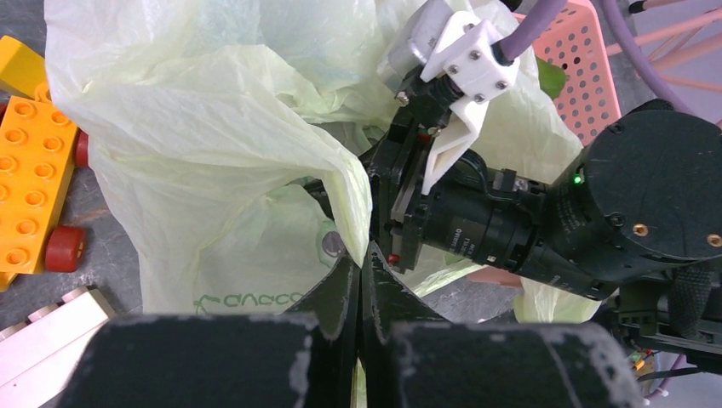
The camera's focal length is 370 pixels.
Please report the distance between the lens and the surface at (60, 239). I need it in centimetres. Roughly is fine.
21 centimetres.
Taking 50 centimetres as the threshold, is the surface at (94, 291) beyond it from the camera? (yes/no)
No.
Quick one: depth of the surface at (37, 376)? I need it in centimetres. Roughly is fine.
19 centimetres.
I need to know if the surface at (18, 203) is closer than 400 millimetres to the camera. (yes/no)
Yes.
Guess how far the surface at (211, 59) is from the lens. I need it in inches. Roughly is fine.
5 inches.
